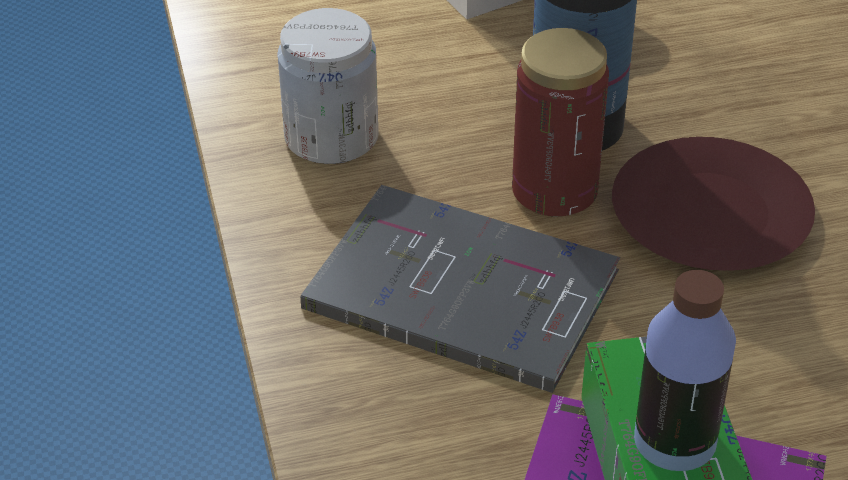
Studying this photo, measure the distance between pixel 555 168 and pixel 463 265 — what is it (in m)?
0.11

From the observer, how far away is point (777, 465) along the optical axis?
1.15 m

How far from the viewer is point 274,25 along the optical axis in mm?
1605

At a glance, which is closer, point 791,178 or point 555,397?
point 555,397

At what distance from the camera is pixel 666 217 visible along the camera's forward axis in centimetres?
138.8

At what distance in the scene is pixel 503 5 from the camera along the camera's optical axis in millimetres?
1624

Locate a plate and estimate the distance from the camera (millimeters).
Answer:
(713, 203), 1401 millimeters

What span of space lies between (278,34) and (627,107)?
1.164 feet

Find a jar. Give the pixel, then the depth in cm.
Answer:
(559, 121), 131.6 cm

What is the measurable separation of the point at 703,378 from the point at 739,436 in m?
0.18

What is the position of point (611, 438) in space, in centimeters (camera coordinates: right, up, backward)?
(12.9, -13.6, -110.5)

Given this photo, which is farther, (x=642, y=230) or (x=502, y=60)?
(x=502, y=60)

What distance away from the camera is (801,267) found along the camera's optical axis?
1.35m

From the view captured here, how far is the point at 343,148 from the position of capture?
143.0 cm

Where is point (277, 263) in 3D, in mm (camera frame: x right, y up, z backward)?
(-123, -20, -1354)

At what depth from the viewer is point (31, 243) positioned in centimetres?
252.2

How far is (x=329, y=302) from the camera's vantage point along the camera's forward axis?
1299mm

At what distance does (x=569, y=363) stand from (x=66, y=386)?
1213 millimetres

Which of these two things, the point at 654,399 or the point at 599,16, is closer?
the point at 654,399
